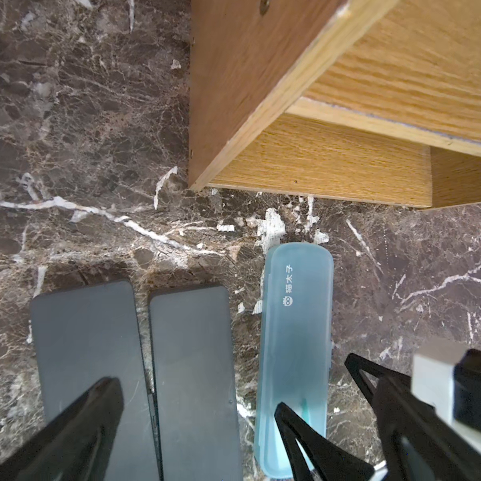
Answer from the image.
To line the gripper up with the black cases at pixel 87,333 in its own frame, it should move 11.7 centimeters to the left and 5.9 centimeters down.
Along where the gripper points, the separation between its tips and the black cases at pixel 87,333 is 8.5 centimeters.
